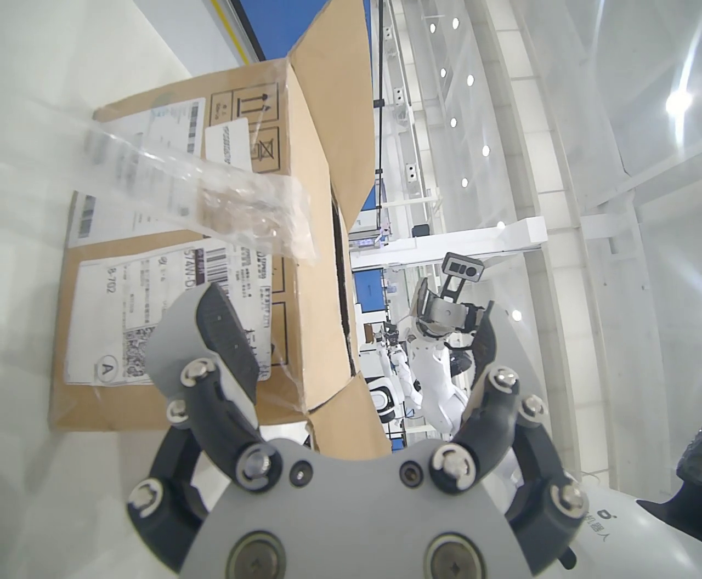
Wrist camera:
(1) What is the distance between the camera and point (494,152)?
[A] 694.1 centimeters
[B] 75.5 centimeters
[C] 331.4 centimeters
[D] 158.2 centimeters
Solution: A
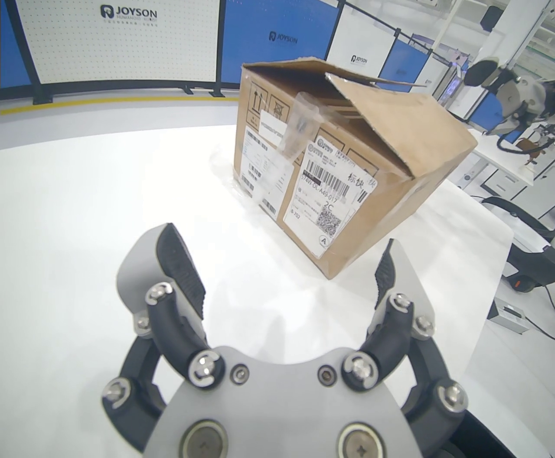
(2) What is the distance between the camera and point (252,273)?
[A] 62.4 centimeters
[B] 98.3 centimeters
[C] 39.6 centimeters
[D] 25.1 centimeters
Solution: D
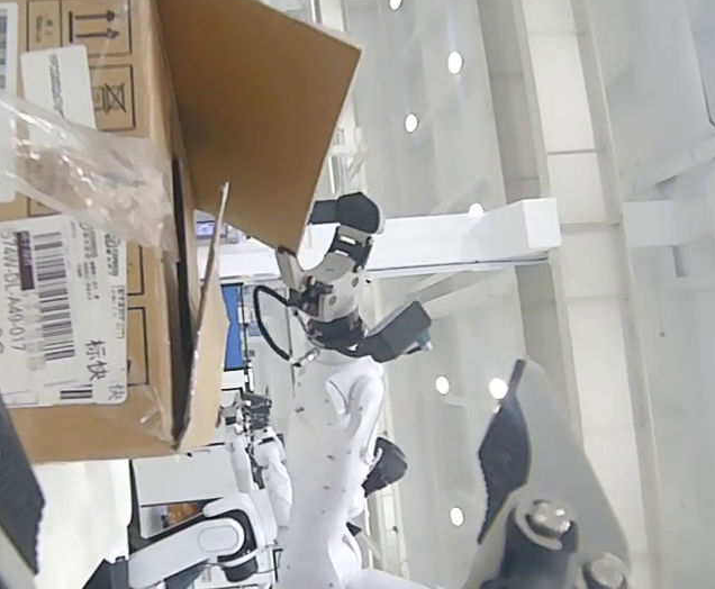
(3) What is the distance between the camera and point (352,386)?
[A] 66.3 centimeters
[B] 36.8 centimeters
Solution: A
